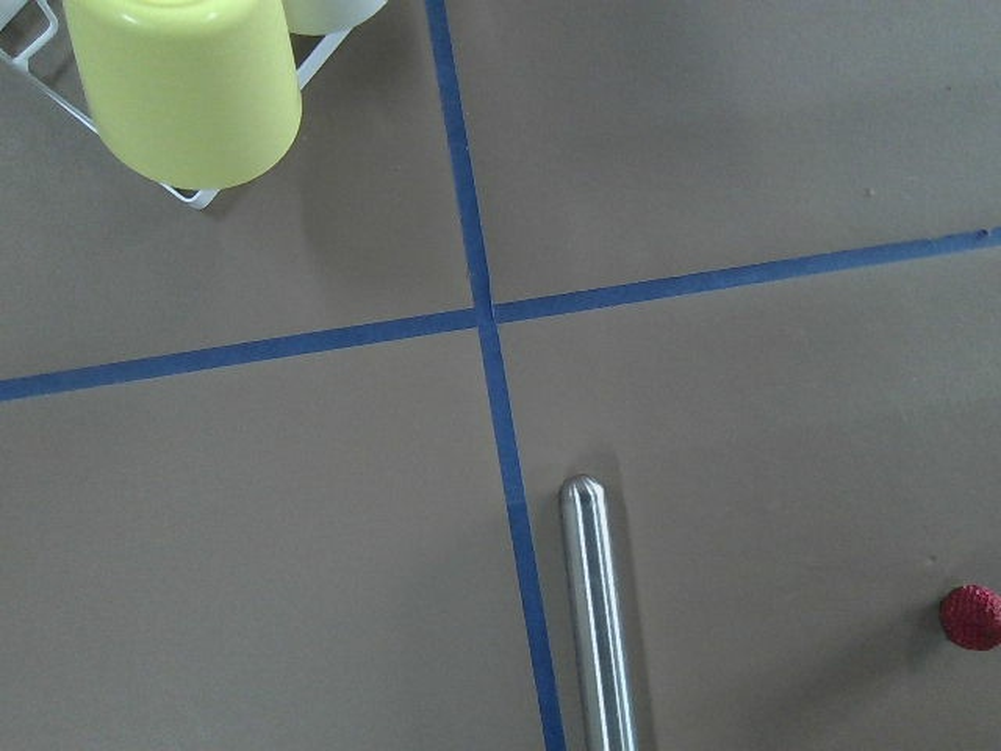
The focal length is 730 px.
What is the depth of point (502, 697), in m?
0.35
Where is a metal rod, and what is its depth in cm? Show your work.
Pixel: (602, 668)
Edges: (575, 617), (620, 611)
Apparent size = √((620 - 575)² + (617 - 611)²) = 45 px
Actual size ≈ 2.2 cm
Depth = focal length · actual size / apparent size = 730 · 2.2 / 45 = 35.7 cm
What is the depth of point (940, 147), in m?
0.37
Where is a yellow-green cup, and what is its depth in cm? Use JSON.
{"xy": [190, 79], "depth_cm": 22.6}
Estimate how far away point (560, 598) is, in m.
0.35
